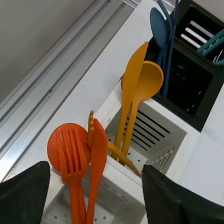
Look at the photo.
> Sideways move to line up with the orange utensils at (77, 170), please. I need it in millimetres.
left by 15mm
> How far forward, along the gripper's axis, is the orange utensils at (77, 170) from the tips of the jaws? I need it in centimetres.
1.6cm
